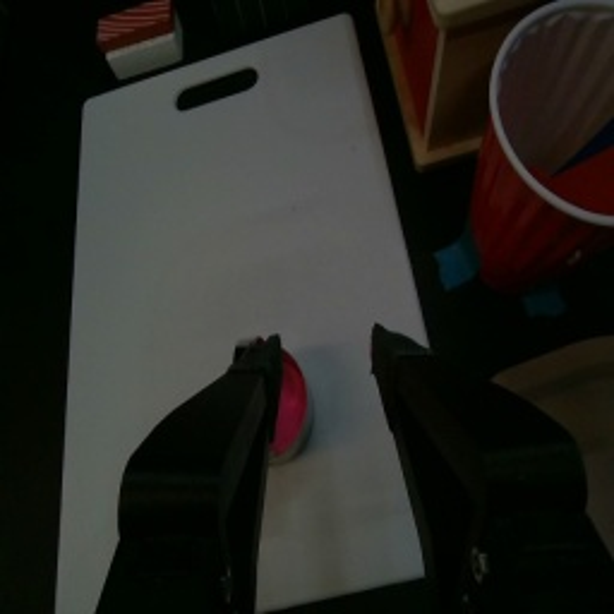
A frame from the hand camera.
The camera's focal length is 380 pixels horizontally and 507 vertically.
How far is the spot at pixel (320, 118) from where the picture was taken? Reply in plain English.
Its depth is about 32.1cm.
How far is the white cutting board at (193, 265) from where the picture was taken? Reply in plain English.
Its depth is about 29.9cm.
How far is the spot at pixel (260, 406) from where the picture was taken? Reply in plain English.
Its depth is about 10.6cm.
How far is the spot at pixel (241, 85) from where the picture was taken? Reply in plain English.
Its depth is about 34.6cm.
